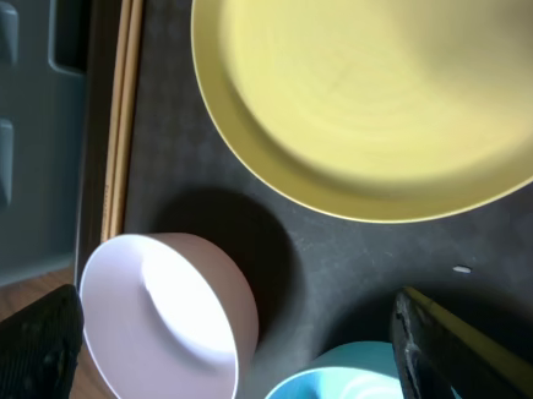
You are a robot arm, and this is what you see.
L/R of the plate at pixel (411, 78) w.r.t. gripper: right
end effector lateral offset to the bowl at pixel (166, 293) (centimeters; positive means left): 4.7
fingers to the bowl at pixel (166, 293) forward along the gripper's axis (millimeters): 146
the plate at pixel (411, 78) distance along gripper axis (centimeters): 11.0
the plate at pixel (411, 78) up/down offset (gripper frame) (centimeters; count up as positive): 3.7
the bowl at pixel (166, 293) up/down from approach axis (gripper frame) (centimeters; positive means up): -11.7
